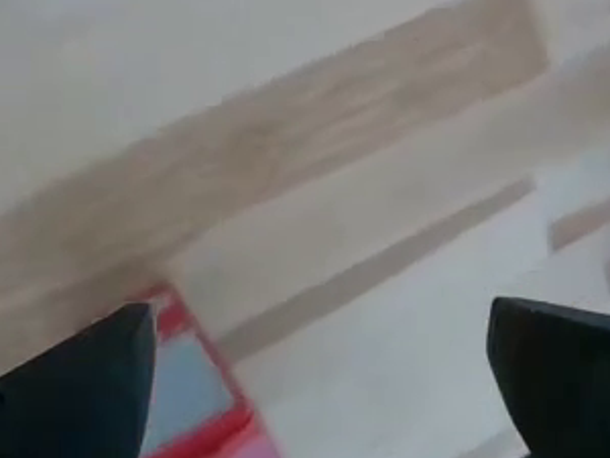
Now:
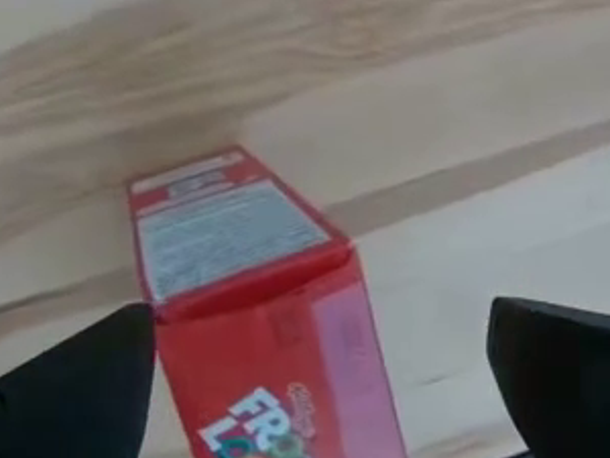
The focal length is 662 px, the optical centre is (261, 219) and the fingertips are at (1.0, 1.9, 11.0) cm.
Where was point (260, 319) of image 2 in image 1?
out of view
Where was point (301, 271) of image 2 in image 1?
[208, 435]
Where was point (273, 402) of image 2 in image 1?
out of view
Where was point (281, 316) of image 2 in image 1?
out of view
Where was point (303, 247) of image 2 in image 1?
[213, 417]
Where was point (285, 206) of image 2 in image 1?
[201, 364]
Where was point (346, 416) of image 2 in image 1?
out of view
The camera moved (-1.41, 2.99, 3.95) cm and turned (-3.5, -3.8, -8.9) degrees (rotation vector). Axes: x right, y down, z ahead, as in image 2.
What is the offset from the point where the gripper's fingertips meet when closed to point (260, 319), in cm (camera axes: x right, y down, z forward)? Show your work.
Same point in image 1: out of view, so can't triangulate
Depth by eye ≈ 12.6 cm
Right of the camera = (x - centre x) · depth / focal length = (260 - 261) · 12.6 / 662 = 0.0 cm
Down from the camera = (y - centre y) · depth / focal length = (319 - 219) · 12.6 / 662 = 1.9 cm
From the fingertips = (right, down, depth) - fingertips = (0.0, 1.9, 12.6) - (1.0, 1.9, 11.0) = (-1.0, 0.0, 1.6) cm
Would the fingertips close on that exact spot? no
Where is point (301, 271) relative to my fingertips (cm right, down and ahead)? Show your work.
Same point in image 1: (208, 435)
Lens distortion: small
Corrected for the turn = (208, 435) rotated by (3.5, 3.8, 8.9) degrees = (223, 383)
Disparity in y = 383 - 271 = 112 px
Pixels from centre = 383 - 219 = 164 px
Depth = (focal length · move down - pixels from centre · move ahead) / disparity = (662 · 2.99 - 164 · 3.95) / 112 = (1979.38 - 647.8) / 112 = 1331.58 / 112 = 11.9 cm
Right of the camera = (x - centre x) · depth / focal length = (301 - 261) · 11.9 / 662 = 0.7 cm
Down from the camera = (y - centre y) · depth / focal length = (271 - 219) · 11.9 / 662 = 0.9 cm
From the fingertips = (right, down, depth) - fingertips = (0.7, 0.9, 11.9) - (1.0, 1.9, 11.0) = (-0.3, -1.0, 0.9) cm
Would the fingertips close on that exact spot? maybe
